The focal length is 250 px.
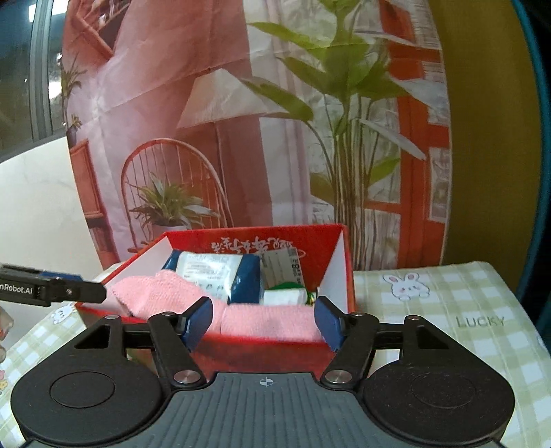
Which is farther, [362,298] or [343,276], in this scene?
[362,298]

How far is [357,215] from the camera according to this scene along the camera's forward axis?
0.513 meters

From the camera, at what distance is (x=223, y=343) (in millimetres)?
175

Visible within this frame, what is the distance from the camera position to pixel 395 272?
1.523 ft

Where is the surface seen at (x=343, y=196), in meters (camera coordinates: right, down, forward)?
(0.166, -0.089, 0.511)

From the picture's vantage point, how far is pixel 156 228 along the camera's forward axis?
0.769 metres

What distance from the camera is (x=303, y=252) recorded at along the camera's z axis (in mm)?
390

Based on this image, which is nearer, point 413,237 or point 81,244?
point 413,237

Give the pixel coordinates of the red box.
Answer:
(339, 276)

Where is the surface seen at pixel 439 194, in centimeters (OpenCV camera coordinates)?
(35.7, -9.1, 42.7)

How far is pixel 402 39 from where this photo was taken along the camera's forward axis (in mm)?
326

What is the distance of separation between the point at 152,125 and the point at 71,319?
535 mm

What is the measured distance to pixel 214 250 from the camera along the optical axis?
42.8 cm

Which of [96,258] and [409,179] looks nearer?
[409,179]

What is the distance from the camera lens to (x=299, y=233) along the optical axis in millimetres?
380

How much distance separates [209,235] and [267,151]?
0.238m

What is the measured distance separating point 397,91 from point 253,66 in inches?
11.84

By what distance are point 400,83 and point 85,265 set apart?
4.503 feet

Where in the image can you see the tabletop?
(447, 310)
